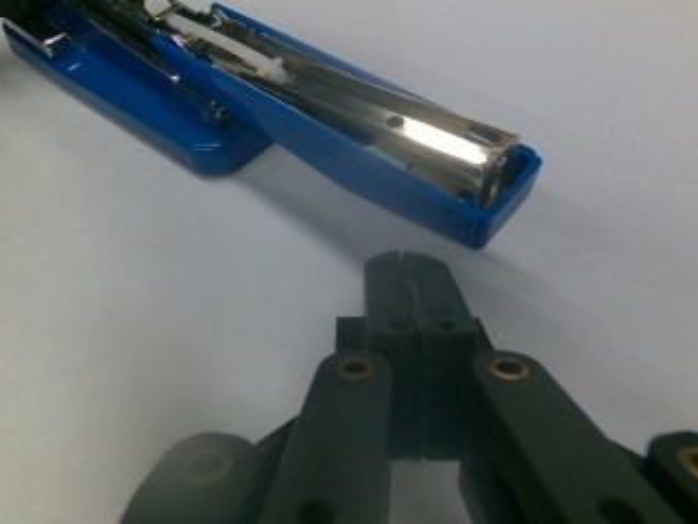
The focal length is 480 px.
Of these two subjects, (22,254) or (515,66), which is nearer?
(22,254)

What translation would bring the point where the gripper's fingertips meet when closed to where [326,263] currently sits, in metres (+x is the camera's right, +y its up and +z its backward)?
(-0.018, 0.006, -0.019)

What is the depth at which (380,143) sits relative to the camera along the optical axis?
10.7 centimetres

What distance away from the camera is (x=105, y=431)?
0.11 m

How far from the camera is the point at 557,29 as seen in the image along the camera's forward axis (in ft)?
0.61

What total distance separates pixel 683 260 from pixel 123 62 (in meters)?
0.18

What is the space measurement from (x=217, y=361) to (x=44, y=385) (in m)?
0.04

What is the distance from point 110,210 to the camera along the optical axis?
14.5 cm

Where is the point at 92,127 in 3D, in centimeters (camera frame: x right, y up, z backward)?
(-8.9, 4.7, -16.6)

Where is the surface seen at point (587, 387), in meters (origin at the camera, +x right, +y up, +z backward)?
(0.055, -0.029, -0.108)

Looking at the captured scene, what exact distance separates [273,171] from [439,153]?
6.7 cm

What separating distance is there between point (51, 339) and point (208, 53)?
87 mm

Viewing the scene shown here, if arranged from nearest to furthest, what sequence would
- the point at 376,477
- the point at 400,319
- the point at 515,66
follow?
the point at 376,477 → the point at 400,319 → the point at 515,66

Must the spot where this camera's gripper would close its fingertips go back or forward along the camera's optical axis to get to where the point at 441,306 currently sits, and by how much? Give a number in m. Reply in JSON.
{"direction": "back", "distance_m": 0.033}

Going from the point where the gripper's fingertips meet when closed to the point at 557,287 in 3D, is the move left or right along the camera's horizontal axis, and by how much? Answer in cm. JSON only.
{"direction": "right", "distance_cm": 4.4}

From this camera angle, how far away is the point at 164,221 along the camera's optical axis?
0.14 meters

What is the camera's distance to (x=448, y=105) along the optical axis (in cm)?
16.5

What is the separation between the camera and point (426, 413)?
0.243 ft

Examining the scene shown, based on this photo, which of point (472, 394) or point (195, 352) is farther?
point (195, 352)

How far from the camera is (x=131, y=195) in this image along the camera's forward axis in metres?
0.15

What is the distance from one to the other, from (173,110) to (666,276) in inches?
6.02

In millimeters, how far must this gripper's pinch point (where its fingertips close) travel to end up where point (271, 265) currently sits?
38

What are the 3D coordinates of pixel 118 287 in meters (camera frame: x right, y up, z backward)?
(-0.062, -0.007, -0.130)

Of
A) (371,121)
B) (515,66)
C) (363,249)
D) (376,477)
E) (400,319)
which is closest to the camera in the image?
(376,477)

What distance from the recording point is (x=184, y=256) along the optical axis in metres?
0.13

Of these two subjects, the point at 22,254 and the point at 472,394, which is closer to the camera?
the point at 472,394

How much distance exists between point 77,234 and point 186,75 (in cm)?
5.7
